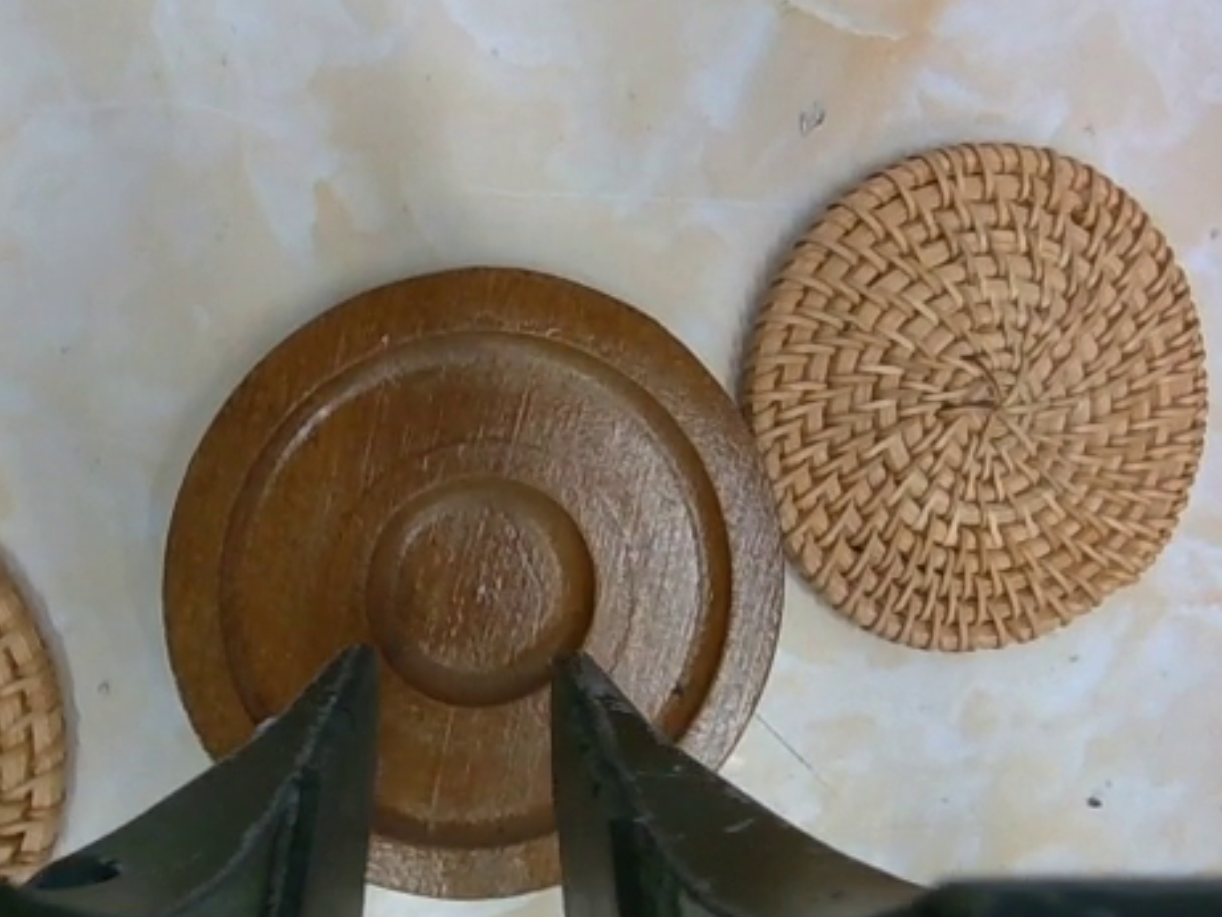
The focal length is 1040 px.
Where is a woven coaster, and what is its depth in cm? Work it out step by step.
Location: (979, 372)
Endpoints: (911, 160), (1052, 630)
Span in the image = sqrt((1052 - 911)**2 + (630 - 160)**2) = 491 px
Actual span ~ 9.6 cm
Depth = focal length * actual span / span in the image = 1040 * 9.6 / 491 = 20.3 cm
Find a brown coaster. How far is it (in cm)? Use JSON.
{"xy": [478, 475], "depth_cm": 17.8}
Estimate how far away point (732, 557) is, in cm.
18.6
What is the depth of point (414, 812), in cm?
18.1
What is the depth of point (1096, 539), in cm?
20.5
